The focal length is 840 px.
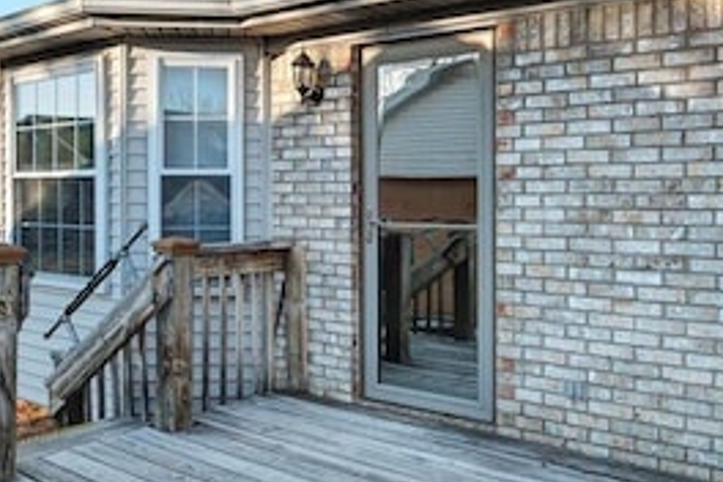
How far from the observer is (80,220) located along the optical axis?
6.25 m

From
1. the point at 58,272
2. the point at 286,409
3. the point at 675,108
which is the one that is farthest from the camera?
the point at 58,272

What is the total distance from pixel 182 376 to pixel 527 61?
2.48 m

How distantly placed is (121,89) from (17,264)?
7.72ft

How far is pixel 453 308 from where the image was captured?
8129mm

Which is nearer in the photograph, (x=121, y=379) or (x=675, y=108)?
(x=675, y=108)

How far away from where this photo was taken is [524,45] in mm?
4381

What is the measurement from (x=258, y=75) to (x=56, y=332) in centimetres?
267

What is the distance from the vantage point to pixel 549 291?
4356 millimetres

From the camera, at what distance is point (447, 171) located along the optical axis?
30.0 ft

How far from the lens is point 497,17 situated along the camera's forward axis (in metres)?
4.44

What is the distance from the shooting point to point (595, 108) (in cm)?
414

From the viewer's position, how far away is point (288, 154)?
5417 millimetres

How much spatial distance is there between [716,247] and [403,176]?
18.9 feet

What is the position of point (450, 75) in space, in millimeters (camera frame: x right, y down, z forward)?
(1008, -1930, 9622)

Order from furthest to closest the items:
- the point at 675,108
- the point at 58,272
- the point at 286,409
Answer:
the point at 58,272 → the point at 286,409 → the point at 675,108

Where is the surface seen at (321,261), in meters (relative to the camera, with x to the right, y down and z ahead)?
(-0.26, 0.12, 5.26)

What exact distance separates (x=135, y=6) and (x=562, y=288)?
3.08 metres

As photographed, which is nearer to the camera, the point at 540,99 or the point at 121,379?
the point at 540,99

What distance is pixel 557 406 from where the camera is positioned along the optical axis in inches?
171

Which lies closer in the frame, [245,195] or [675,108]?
[675,108]

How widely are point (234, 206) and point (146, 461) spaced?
206cm

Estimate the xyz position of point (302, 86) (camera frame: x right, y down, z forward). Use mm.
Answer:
(-376, -976, 5172)
